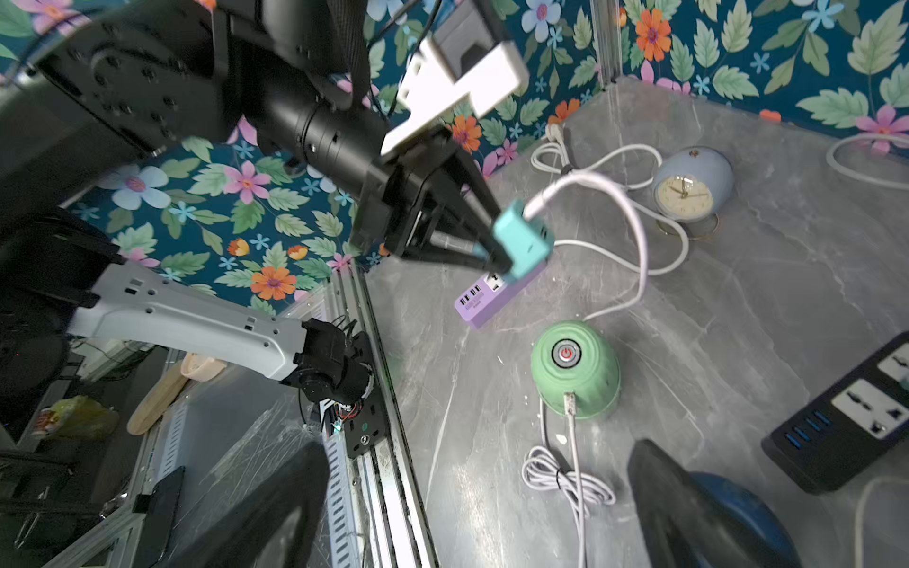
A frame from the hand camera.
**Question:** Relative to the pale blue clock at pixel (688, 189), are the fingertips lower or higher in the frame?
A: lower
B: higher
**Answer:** A

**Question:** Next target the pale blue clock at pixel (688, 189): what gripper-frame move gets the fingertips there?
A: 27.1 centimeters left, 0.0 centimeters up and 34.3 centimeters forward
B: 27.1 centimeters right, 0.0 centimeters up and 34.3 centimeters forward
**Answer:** B

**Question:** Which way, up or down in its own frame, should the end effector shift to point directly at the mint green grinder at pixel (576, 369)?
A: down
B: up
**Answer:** A

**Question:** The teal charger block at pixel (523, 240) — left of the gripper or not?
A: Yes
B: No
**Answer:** B

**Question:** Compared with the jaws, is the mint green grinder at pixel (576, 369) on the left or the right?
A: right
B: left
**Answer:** A

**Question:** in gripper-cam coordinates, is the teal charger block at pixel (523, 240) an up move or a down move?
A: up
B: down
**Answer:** A

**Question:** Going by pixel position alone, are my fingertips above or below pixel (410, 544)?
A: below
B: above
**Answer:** B

